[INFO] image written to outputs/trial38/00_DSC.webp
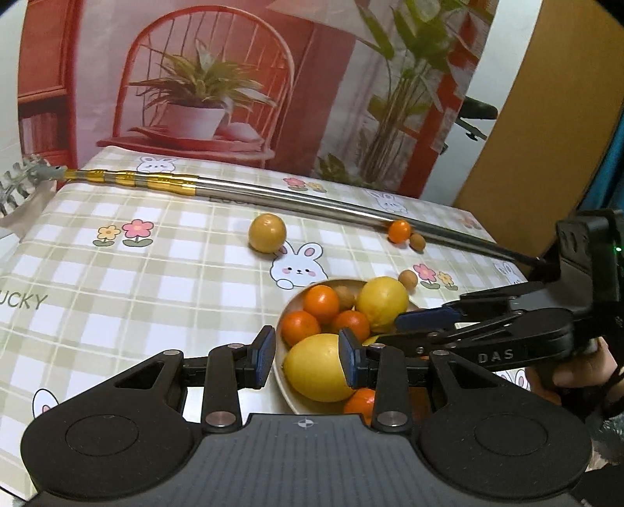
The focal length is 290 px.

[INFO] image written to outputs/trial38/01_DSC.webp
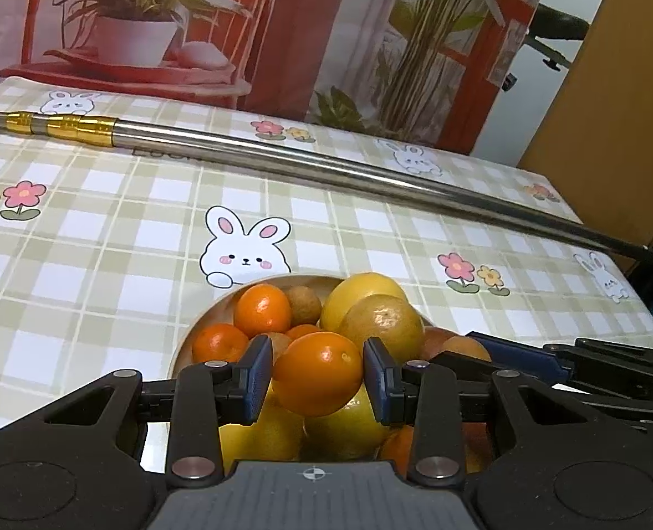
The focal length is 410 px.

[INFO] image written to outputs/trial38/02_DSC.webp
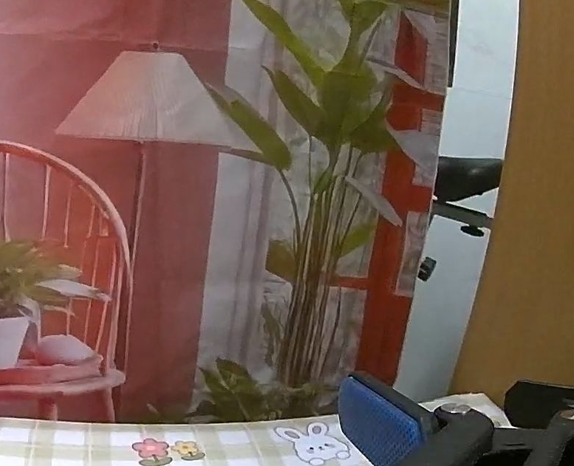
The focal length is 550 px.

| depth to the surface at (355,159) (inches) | 32.1 |
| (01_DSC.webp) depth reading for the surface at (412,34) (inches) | 24.7 |
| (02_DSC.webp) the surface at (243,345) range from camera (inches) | 32.7 |
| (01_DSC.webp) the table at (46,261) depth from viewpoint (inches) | 9.7 |
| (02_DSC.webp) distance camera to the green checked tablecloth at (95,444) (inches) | 21.9 |
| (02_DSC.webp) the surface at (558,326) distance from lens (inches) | 27.5 |
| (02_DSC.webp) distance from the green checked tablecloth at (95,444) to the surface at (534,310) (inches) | 23.8 |
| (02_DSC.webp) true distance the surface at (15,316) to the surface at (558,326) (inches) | 29.8 |
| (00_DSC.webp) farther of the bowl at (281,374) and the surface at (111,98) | surface at (111,98) |
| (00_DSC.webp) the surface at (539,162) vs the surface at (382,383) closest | surface at (382,383) |
